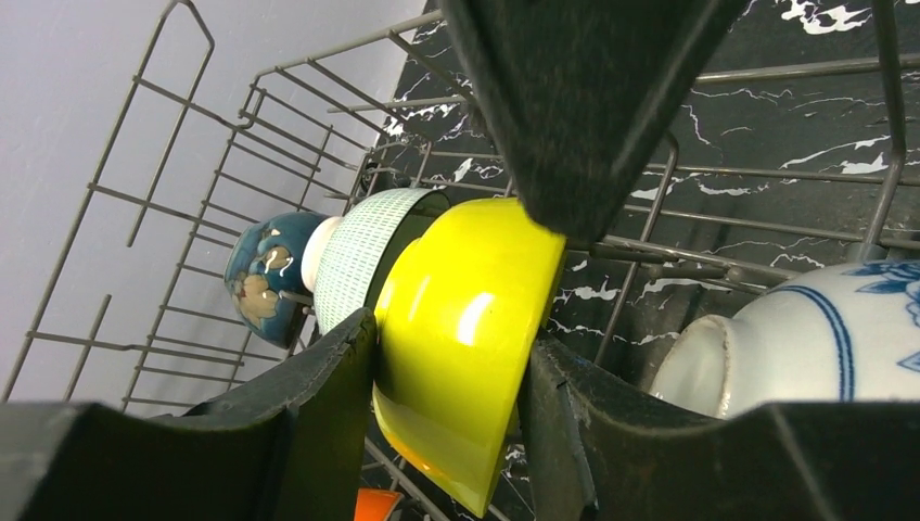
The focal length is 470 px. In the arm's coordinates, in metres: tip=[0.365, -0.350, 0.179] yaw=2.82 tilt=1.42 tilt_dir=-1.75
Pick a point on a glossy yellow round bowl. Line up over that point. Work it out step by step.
Glossy yellow round bowl: pixel (464, 301)
Going straight down, the gripper lands at: (444, 320)
Offset right in the image ~ 0.023 m
Offset up in the image ~ -0.005 m (measured in the arm's xy plane; from this camera angle, the point appears above the landing spot)
Image right, in the arm's axes = (cos(yaw), sin(yaw)) = (cos(2.82), sin(2.82)) = (-0.949, 0.316)
Image up, in the arm's axes = (-sin(yaw), cos(yaw)) = (-0.316, -0.949)
Move = offset right * image right + offset up * image up = 0.023 * (-0.949, 0.316) + (-0.005) * (-0.316, -0.949) = (-0.020, 0.012) m
Target = tip + move = (0.365, -0.350) + (-0.020, 0.012) = (0.345, -0.338) m
Length of the move = sqrt((-0.020)**2 + 0.012**2) = 0.023 m
Already lined up (within 0.02 m)? 0.023 >= 0.02, so no
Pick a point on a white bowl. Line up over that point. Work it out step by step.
White bowl: pixel (391, 217)
Going straight down, the gripper lands at: (444, 320)
Offset right in the image ~ -0.052 m
Offset up in the image ~ 0.072 m
Image right, in the arm's axes = (cos(yaw), sin(yaw)) = (cos(2.82), sin(2.82)) = (-0.949, 0.316)
Image up, in the arm's axes = (-sin(yaw), cos(yaw)) = (-0.316, -0.949)
Move = offset right * image right + offset up * image up = -0.052 * (-0.949, 0.316) + 0.072 * (-0.316, -0.949) = (0.027, -0.085) m
Target = tip + move = (0.365, -0.350) + (0.027, -0.085) = (0.392, -0.435) m
Length of the move = sqrt(0.027**2 + (-0.085)**2) = 0.089 m
Already lined up (within 0.02 m)? 0.089 >= 0.02, so no
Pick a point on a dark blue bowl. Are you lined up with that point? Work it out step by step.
Dark blue bowl: pixel (263, 265)
Going straight down, the gripper lands at: (444, 320)
Offset right in the image ~ -0.224 m
Offset up in the image ~ 0.114 m
Image right, in the arm's axes = (cos(yaw), sin(yaw)) = (cos(2.82), sin(2.82)) = (-0.949, 0.316)
Image up, in the arm's axes = (-sin(yaw), cos(yaw)) = (-0.316, -0.949)
Move = offset right * image right + offset up * image up = -0.224 * (-0.949, 0.316) + 0.114 * (-0.316, -0.949) = (0.177, -0.179) m
Target = tip + move = (0.365, -0.350) + (0.177, -0.179) = (0.542, -0.529) m
Length of the move = sqrt(0.177**2 + (-0.179)**2) = 0.252 m
Lined up (within 0.02 m)? 0.252 >= 0.02, so no
